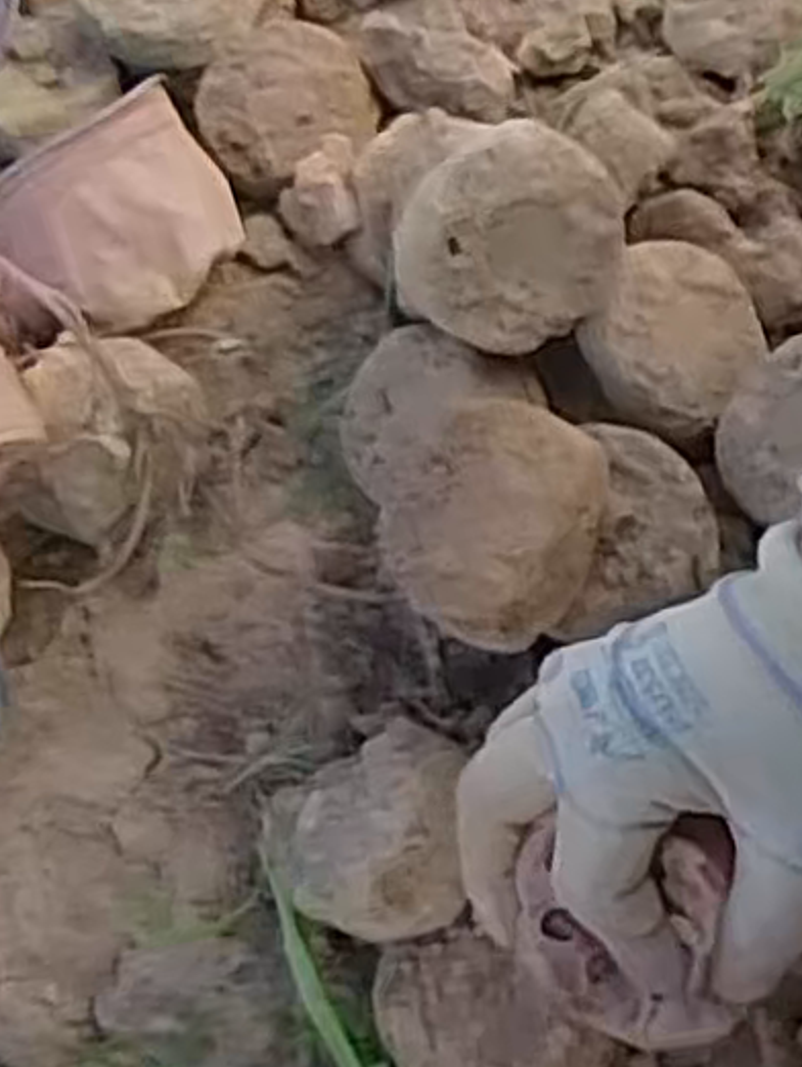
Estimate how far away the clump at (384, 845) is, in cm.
46.2
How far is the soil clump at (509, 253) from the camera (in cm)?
46.9
